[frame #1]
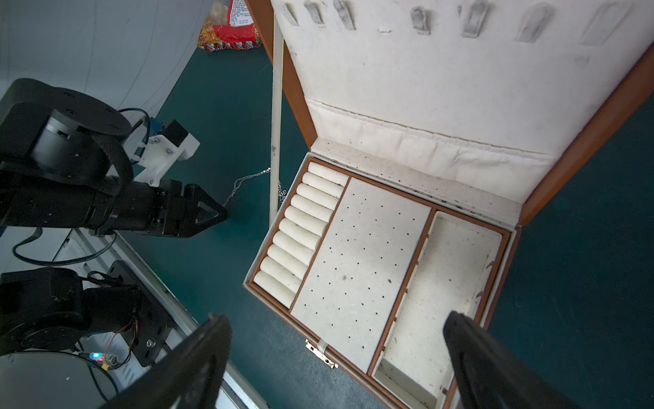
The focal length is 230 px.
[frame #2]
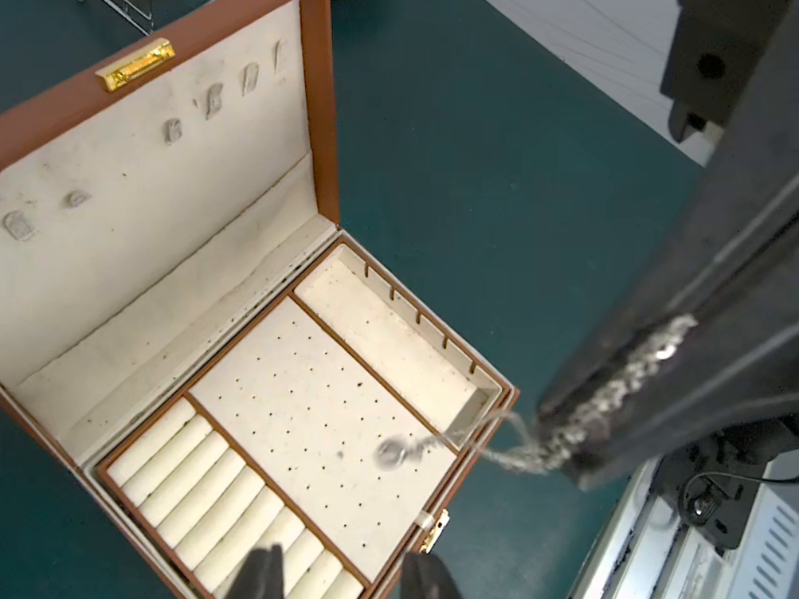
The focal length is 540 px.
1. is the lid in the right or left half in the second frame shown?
left
